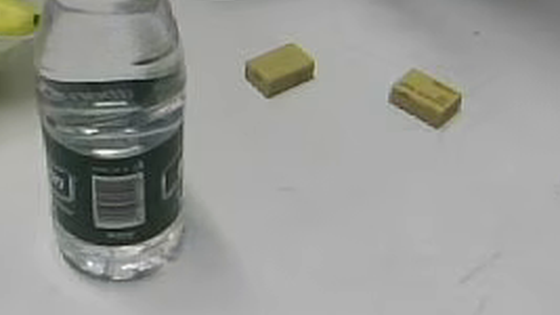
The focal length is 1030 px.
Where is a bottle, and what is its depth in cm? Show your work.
Pixel: (105, 47)
Endpoints: (38, 79), (183, 79)
Size in the image = 183 − 38 = 145 px
Actual size ≈ 5.3 cm
Distance from the camera = focal length × actual size ÷ size in the image = 1030 × 5.3 ÷ 145 = 37.6 cm
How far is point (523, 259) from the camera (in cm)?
47.0
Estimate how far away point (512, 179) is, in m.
0.505
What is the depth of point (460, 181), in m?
0.503
